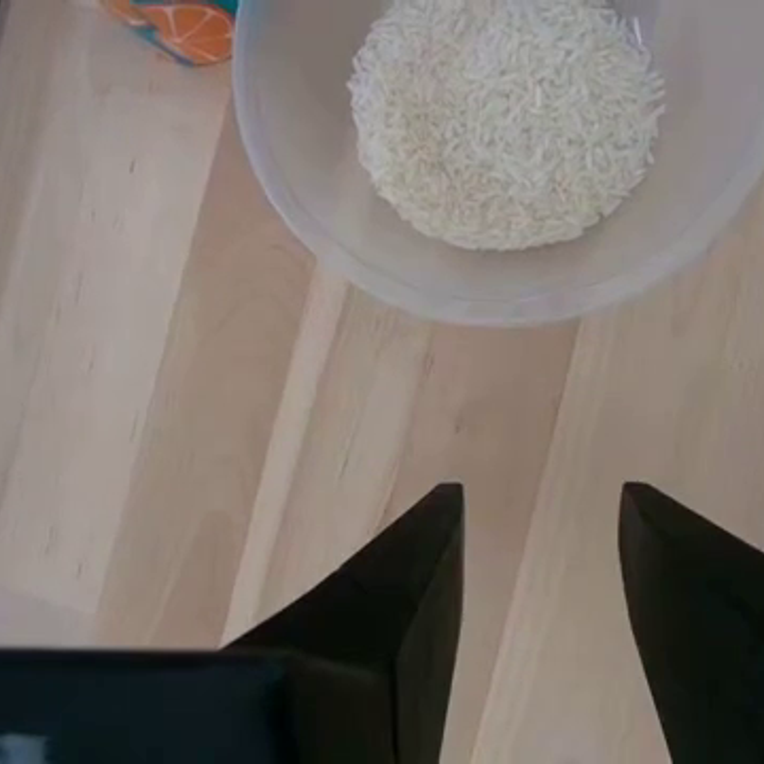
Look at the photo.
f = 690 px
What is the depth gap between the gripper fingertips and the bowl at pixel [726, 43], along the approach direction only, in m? Around 0.127 meters forward.
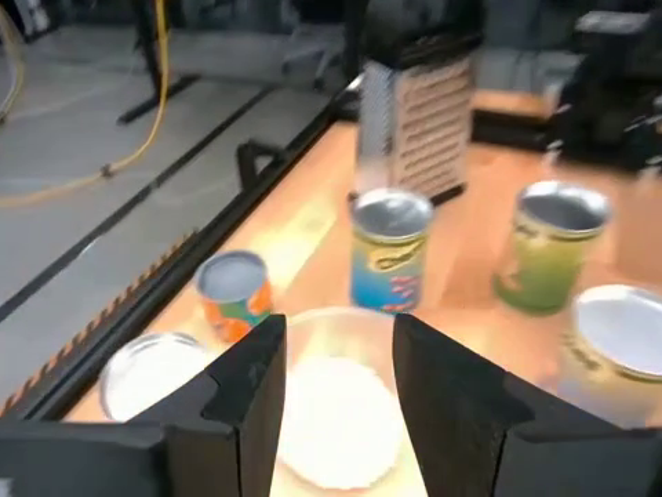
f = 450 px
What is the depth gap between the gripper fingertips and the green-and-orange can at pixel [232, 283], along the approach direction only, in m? Around 0.262 meters forward.
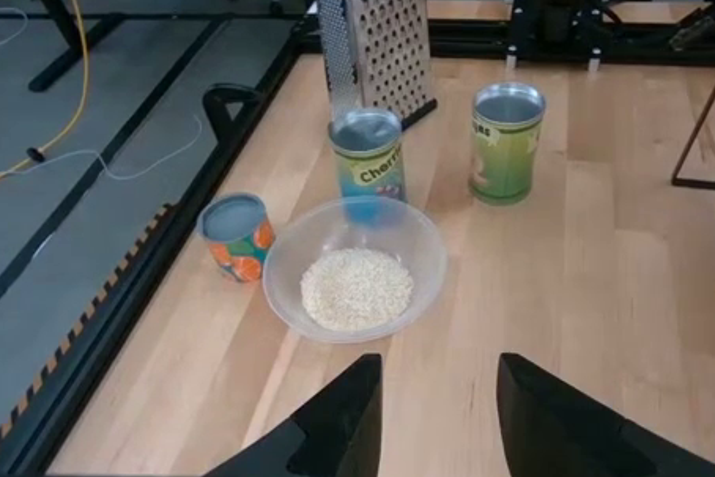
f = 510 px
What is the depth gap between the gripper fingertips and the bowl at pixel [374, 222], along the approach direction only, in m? Around 0.380 meters forward.
